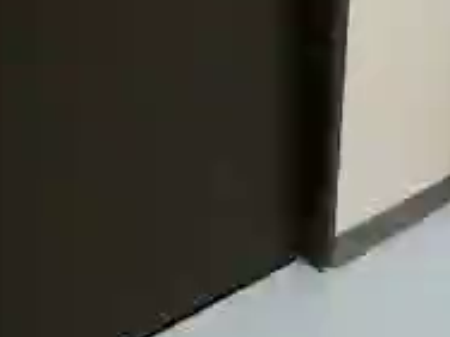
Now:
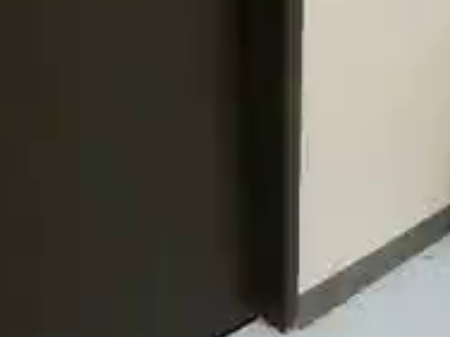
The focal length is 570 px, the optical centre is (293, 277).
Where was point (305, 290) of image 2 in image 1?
[342, 233]
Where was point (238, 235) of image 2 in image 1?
[285, 178]
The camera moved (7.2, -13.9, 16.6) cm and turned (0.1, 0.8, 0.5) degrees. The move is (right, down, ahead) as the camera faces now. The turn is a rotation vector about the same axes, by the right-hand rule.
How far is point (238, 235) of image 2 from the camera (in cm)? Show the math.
Match in image 1: (285, 178)
Lens distortion: small
Corrected for the turn = (285, 178) rotated by (-0.1, -0.8, -0.5) degrees = (276, 179)
Disparity in y = 179 − 235 = -56 px
Pixels from centre = 179 − 277 = -98 px
Depth = (focal length × move down − pixels from centre × move ahead) ÷ disparity = (570 × (-13.9) − (-98) × 16.6) ÷ (-56) = (-7923 − (-1626.8)) ÷ (-56) = -6296.2 ÷ (-56) = 112.4 cm
